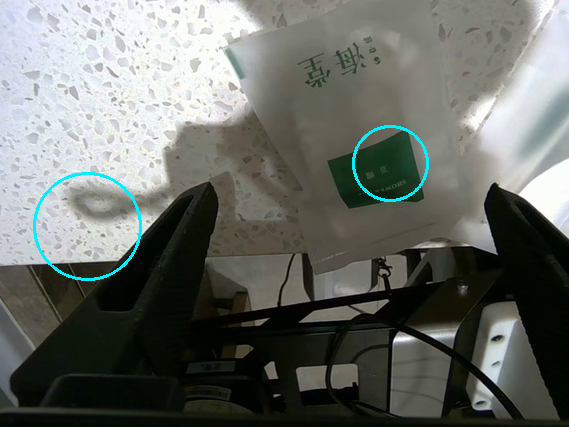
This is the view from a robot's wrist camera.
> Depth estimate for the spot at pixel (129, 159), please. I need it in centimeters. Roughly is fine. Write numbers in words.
sixteen centimetres
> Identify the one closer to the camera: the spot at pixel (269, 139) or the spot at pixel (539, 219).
the spot at pixel (539, 219)
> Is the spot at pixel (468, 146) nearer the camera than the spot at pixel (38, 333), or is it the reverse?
the spot at pixel (468, 146)
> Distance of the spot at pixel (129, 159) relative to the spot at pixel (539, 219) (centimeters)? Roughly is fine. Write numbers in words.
fifteen centimetres
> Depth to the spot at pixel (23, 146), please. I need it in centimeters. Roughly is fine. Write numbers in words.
sixteen centimetres
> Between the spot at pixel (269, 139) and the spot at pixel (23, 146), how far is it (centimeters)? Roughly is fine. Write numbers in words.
nine centimetres
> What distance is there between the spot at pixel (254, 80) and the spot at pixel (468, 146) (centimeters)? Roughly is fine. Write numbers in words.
nine centimetres
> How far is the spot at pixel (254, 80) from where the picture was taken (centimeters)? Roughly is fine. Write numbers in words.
fourteen centimetres
